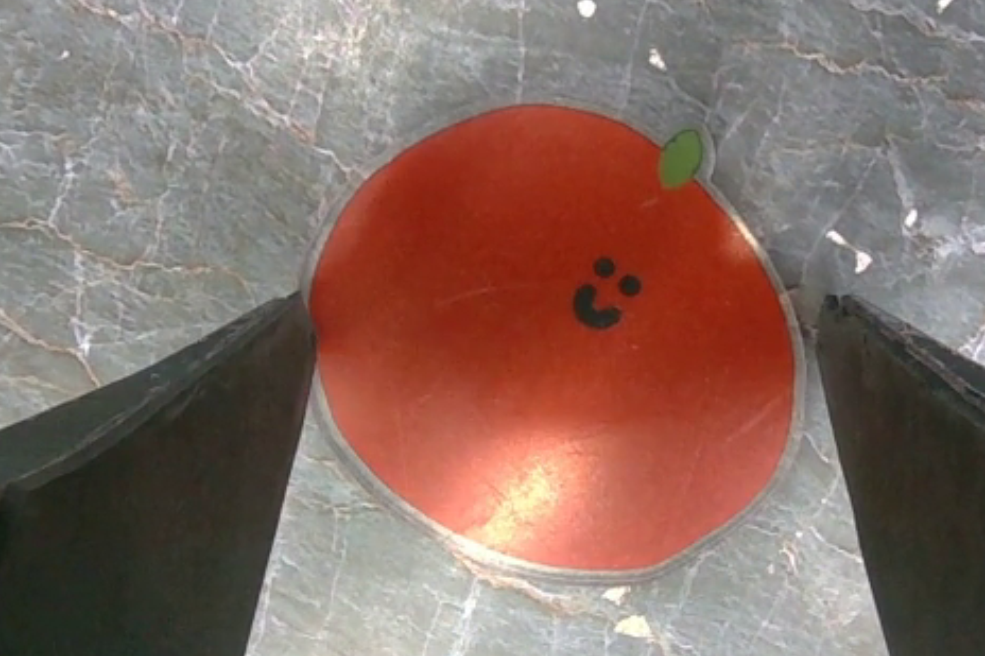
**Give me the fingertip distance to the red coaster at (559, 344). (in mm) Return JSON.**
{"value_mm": 5}

